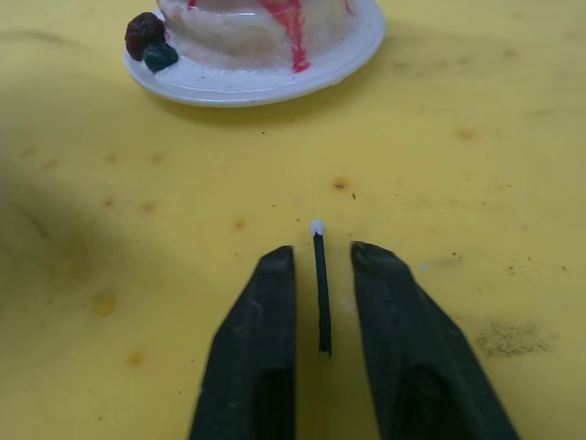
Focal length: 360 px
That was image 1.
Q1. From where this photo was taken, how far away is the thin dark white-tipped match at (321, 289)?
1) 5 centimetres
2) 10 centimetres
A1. 2)

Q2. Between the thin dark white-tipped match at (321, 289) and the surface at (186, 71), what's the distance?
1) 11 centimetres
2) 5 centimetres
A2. 1)

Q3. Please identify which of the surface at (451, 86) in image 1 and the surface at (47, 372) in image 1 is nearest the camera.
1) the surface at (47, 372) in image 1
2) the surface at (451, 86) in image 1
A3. 1)

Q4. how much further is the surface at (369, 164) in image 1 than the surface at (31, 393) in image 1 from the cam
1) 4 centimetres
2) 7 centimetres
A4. 1)

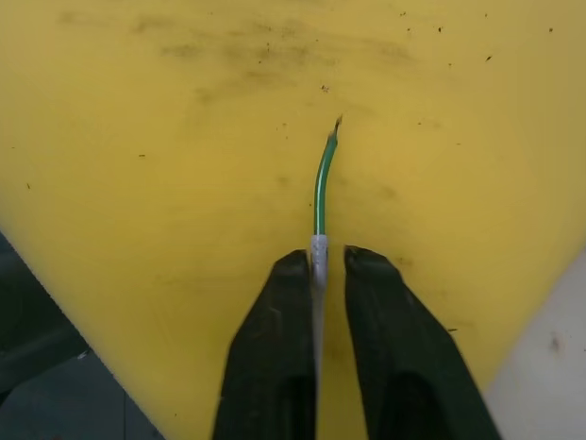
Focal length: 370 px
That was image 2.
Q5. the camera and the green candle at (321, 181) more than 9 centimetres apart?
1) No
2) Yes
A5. 2)

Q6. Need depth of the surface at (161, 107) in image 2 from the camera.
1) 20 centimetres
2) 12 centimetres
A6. 2)

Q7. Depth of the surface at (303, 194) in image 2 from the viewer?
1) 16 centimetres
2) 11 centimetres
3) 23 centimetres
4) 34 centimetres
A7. 2)

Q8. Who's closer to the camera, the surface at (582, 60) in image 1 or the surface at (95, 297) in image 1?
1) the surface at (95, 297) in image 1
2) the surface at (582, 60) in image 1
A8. 1)

